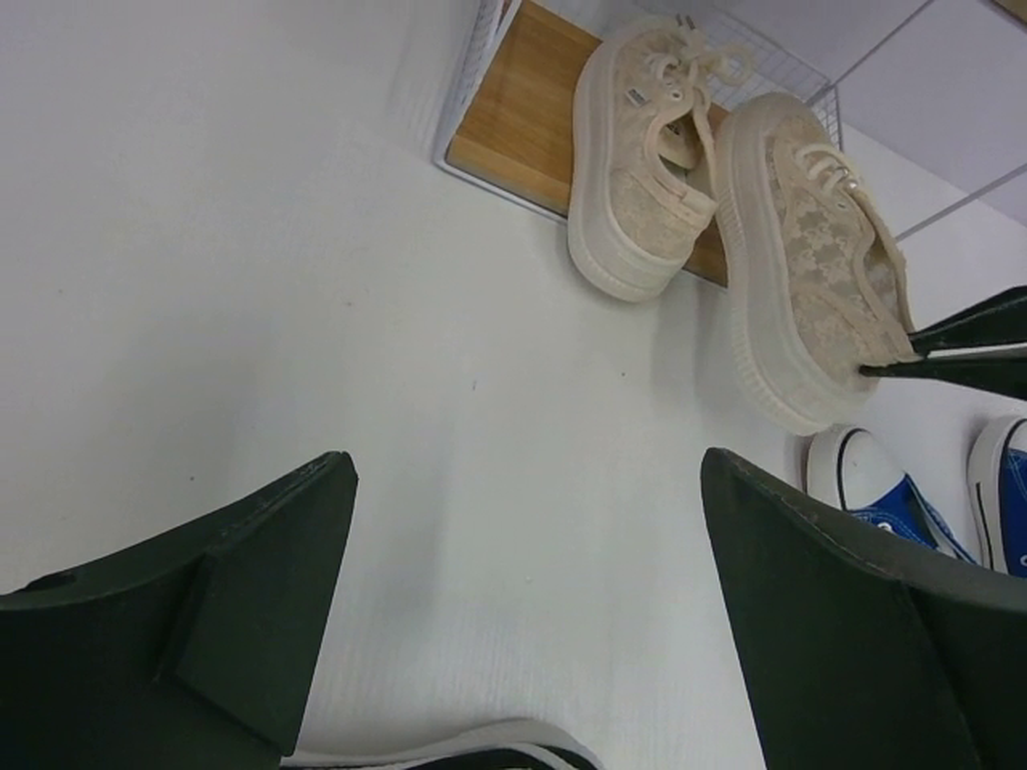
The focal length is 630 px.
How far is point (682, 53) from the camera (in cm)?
43.7
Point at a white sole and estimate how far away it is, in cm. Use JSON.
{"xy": [782, 377], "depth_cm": 34.0}
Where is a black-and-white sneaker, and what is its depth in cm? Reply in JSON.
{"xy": [522, 745], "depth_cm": 27.6}
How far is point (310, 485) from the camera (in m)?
0.120
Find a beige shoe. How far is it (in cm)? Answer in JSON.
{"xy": [814, 260], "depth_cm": 35.2}
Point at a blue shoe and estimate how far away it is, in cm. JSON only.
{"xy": [854, 477], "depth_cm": 43.5}
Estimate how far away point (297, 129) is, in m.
0.384
